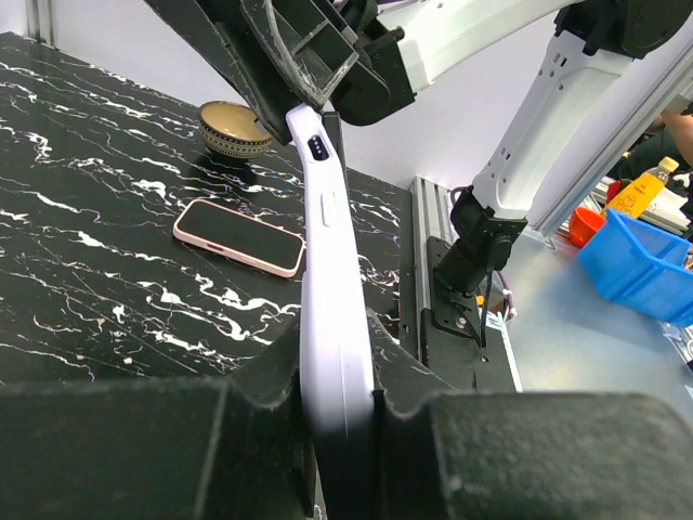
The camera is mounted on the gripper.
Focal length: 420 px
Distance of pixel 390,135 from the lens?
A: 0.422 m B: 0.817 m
B
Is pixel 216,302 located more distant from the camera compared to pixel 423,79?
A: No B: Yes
B
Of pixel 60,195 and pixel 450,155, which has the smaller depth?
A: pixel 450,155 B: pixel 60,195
B
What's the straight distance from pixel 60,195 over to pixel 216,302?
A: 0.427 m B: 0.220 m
B
